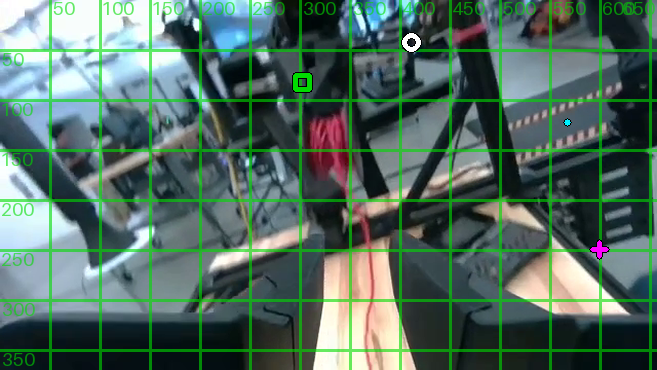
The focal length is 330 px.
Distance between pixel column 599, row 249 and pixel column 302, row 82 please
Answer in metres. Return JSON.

{"estimate_m": 0.72}

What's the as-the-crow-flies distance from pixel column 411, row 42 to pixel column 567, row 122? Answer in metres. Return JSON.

{"estimate_m": 2.66}

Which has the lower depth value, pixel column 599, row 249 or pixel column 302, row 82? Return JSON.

{"estimate": "pixel column 302, row 82"}

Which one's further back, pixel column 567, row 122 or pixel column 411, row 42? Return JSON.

{"estimate": "pixel column 567, row 122"}

